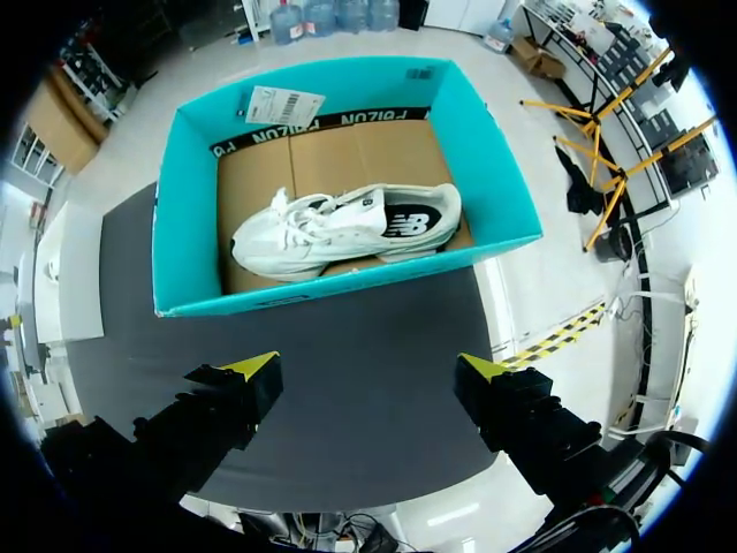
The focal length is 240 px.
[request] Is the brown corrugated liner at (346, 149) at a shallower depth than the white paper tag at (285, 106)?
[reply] no
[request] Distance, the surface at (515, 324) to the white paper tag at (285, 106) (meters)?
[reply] 1.356
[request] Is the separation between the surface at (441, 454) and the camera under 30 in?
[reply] yes
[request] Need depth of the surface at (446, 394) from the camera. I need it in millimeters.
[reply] 327
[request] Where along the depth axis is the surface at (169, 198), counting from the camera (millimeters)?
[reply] 207
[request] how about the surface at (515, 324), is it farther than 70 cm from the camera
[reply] yes
